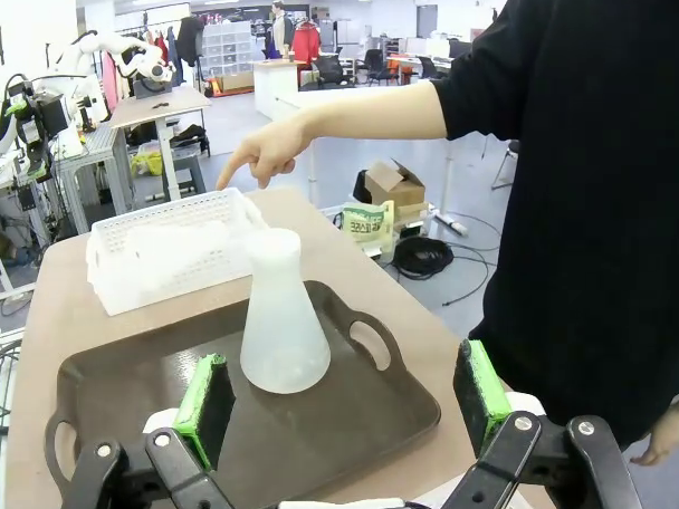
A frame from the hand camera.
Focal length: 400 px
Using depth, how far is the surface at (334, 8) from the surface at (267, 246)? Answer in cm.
658.7

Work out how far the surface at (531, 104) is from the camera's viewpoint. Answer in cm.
40.6

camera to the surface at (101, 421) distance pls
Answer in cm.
37.7

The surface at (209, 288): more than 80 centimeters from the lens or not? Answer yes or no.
no

